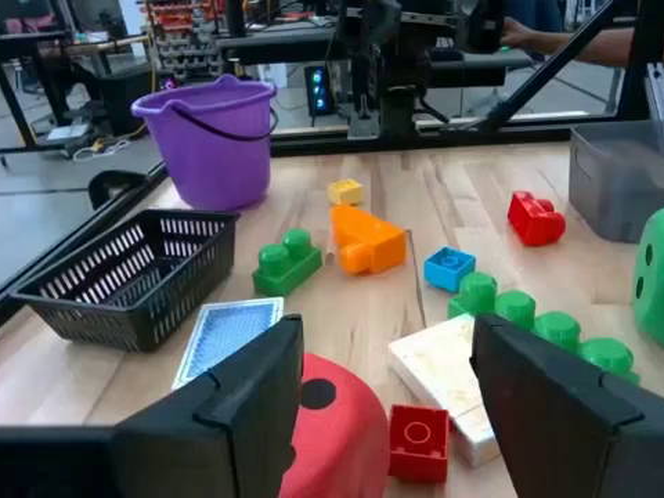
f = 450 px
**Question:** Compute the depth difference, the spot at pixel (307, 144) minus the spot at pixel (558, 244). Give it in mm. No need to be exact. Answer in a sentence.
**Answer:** The spot at pixel (307, 144) is 315 mm farther back.

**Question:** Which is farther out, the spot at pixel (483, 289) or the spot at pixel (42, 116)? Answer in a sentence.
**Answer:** The spot at pixel (42, 116) lies farther out.

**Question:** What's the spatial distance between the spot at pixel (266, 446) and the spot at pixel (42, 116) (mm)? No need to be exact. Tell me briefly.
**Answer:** About 4776 mm.

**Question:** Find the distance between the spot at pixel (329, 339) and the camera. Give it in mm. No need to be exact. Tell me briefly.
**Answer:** Close to 336 mm.

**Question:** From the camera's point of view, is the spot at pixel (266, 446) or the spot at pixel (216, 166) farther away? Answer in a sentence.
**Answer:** The spot at pixel (216, 166) is farther.

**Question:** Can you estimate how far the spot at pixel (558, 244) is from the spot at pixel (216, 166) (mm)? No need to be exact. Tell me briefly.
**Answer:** Roughly 372 mm.

